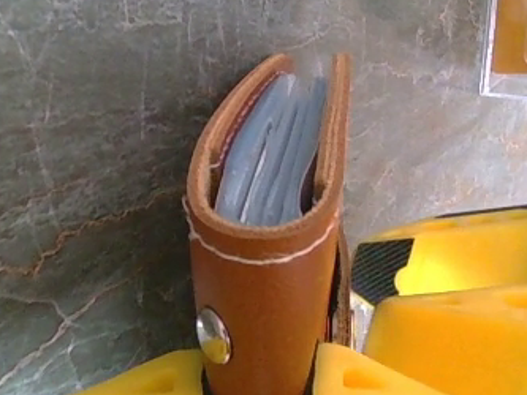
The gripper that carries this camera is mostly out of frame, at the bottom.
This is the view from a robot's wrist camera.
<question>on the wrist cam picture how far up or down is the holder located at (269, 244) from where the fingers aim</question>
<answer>Around 36 millimetres up, I think.</answer>
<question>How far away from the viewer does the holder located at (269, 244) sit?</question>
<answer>The depth is 64 millimetres.</answer>
